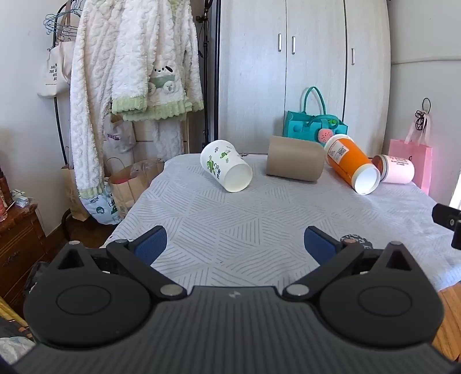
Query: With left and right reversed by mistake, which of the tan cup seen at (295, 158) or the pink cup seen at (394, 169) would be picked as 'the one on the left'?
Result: The pink cup.
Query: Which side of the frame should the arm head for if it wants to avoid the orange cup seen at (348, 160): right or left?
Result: Left.
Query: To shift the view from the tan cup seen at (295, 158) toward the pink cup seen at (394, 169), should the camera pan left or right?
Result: Right.
